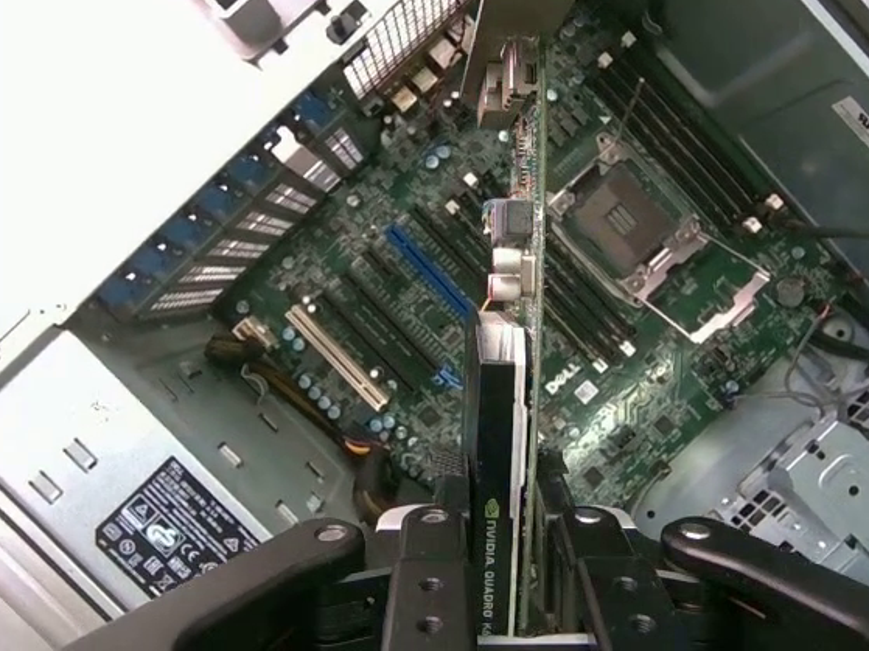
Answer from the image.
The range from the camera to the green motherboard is 40.1cm.
